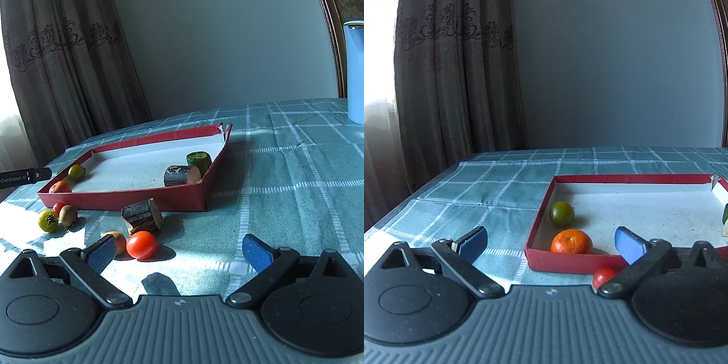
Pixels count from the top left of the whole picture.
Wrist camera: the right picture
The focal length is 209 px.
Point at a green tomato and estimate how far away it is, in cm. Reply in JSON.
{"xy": [562, 213], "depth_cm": 26.7}
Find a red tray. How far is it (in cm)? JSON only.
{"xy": [573, 264], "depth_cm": 19.4}
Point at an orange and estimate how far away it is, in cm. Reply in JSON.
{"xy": [572, 241], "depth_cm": 20.7}
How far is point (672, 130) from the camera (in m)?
1.013
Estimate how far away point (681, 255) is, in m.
0.081
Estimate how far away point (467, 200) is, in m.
0.371
